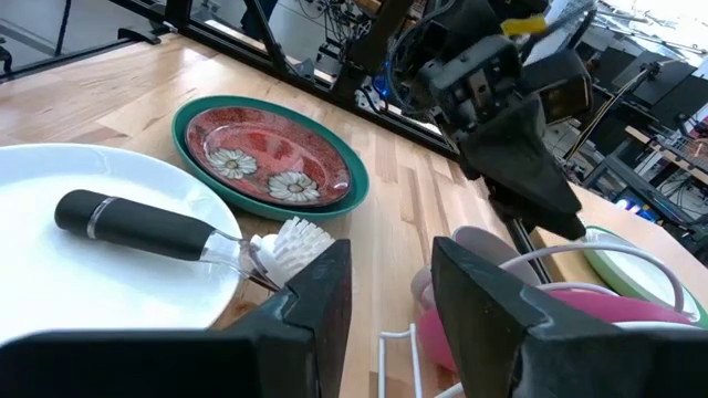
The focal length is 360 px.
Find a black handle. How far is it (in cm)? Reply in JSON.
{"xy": [108, 219], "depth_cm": 27.1}
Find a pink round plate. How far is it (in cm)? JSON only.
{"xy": [261, 154], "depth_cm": 47.3}
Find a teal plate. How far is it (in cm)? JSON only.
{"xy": [195, 106], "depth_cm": 45.2}
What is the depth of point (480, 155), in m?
0.254
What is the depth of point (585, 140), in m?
3.605
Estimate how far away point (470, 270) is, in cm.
7.9
